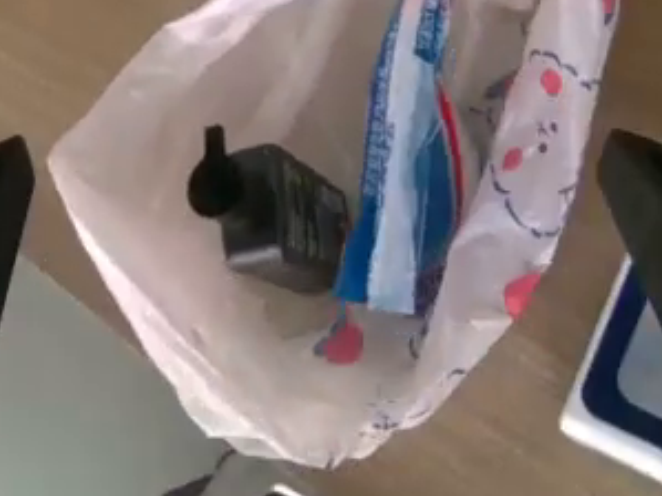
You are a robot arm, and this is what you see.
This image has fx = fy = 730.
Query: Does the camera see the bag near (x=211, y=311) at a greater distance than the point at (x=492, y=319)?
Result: Yes
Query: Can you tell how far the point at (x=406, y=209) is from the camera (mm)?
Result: I'd estimate 318 mm.
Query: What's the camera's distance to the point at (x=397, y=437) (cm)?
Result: Estimated at 40.3 cm.
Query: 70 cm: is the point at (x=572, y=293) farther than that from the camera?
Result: No
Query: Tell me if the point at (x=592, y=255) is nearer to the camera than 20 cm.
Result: No
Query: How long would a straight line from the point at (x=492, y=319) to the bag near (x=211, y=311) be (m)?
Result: 0.171 m
